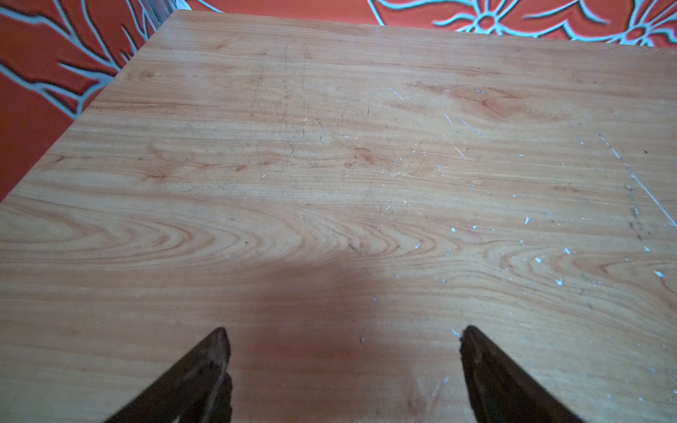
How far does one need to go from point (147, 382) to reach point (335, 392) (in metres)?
0.11

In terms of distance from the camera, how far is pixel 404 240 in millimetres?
186

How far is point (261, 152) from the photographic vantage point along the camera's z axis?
227 mm

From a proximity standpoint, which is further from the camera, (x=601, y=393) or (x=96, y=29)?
(x=96, y=29)

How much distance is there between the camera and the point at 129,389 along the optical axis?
13.5 cm

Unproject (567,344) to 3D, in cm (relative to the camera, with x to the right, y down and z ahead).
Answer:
(14.4, 8.5, 15.3)

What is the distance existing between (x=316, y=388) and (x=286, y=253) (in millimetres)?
81

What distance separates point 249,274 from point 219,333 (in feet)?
0.27

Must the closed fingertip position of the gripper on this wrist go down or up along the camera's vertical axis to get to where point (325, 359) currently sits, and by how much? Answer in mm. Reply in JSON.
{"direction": "down", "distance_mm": 39}

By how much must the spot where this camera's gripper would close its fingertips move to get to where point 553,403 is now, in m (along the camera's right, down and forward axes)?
(0.056, -0.001, -0.032)

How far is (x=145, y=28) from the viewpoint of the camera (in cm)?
36.6

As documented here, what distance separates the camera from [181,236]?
0.18 metres

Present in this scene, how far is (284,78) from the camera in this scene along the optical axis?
0.942 feet

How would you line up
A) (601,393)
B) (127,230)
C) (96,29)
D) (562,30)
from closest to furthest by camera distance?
(601,393) → (127,230) → (96,29) → (562,30)

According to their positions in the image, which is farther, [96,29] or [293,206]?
[96,29]

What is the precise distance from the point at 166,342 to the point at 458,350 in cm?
18.2

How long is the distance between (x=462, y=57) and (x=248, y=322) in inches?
14.87

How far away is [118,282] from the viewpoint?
164 mm

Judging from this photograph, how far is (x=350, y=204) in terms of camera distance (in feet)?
0.66

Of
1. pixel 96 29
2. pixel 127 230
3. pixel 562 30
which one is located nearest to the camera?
pixel 127 230

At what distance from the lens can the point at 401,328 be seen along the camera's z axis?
155 millimetres

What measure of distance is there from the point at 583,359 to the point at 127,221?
0.33 m

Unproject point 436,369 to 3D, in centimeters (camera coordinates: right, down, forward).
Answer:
(5.6, 9.5, 14.4)

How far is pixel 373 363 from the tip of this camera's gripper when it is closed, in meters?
0.07

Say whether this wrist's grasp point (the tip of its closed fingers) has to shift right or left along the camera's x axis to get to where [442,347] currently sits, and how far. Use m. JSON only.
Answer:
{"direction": "right", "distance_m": 0.063}

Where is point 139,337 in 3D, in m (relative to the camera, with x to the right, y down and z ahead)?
(-0.128, 0.079, 0.148)
